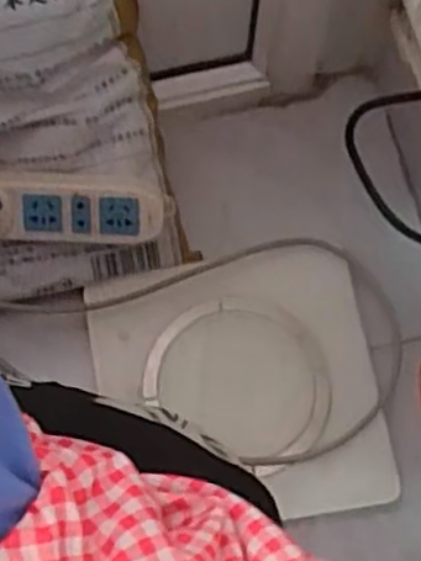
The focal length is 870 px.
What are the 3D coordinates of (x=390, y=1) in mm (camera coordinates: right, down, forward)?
(171, -265, 862)

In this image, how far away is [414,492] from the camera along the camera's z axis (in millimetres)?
839

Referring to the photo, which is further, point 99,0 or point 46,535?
point 99,0

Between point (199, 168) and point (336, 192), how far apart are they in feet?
0.482

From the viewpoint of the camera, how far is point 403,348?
33.56 inches

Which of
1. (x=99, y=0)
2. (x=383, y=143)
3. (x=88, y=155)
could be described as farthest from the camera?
(x=383, y=143)

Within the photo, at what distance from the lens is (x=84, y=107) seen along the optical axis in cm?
76.6

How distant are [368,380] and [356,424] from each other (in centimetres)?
4.8

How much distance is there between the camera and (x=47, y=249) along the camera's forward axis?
2.648ft

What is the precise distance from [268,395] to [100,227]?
0.734 ft

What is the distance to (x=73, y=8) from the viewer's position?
2.322 feet

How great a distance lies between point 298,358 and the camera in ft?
2.726

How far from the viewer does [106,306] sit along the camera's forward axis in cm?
83.4

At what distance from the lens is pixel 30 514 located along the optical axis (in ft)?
0.737

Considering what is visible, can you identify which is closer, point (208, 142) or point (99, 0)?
point (99, 0)

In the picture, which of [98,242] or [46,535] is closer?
[46,535]

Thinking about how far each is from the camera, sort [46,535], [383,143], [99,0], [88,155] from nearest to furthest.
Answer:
[46,535] < [99,0] < [88,155] < [383,143]

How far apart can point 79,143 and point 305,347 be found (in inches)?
11.19

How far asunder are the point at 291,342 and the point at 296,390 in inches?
1.85

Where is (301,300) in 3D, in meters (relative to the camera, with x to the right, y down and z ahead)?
(0.088, 0.020, 0.845)

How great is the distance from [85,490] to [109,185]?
1.797 feet

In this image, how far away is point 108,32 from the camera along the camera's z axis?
2.455 ft

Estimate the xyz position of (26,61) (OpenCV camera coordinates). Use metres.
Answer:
(-0.150, -0.178, 0.714)
